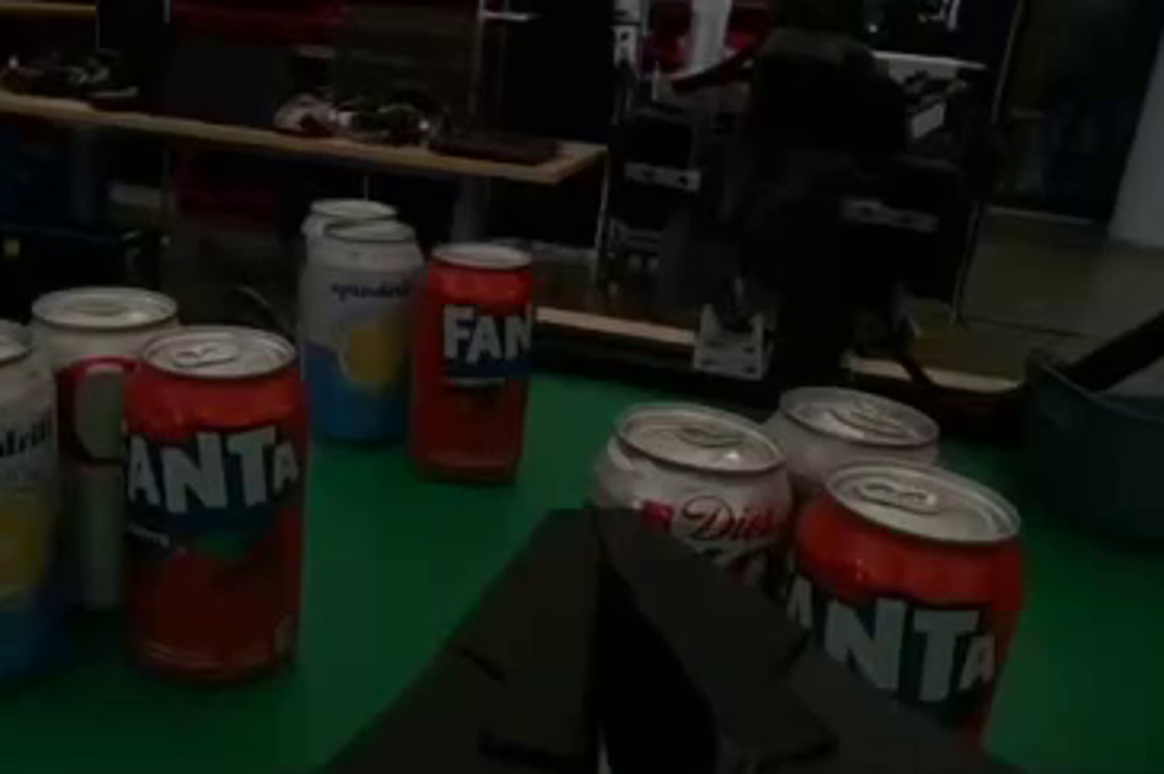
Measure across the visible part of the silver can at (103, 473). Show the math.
Real size ≈ 12.7 cm
Endpoints: (103, 289), (103, 609)
Size in pixels = 609 − 289 = 320 px
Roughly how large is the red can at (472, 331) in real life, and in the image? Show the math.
Real size ≈ 12.8 cm
Endpoints: (466, 479), (477, 245)
Size in pixels = √((477 − 466)² + (479 − 245)²) = 234 px
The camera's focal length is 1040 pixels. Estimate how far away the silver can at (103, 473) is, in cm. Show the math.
Depth = focal length × real size / size in pixels = 1040 × 12.7 / 320 = 41.3 cm
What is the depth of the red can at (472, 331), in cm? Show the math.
Depth = focal length × real size / size in pixels = 1040 × 12.8 / 234 = 56.9 cm
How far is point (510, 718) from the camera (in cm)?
6.3
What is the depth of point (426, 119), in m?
2.711
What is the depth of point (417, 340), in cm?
57.0
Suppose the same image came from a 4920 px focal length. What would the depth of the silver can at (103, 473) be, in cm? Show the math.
Depth = focal length × real size / size in pixels = 4920 × 12.7 / 320 = 195.3 cm
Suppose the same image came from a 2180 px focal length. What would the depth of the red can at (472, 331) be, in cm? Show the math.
Depth = focal length × real size / size in pixels = 2180 × 12.8 / 234 = 119.2 cm
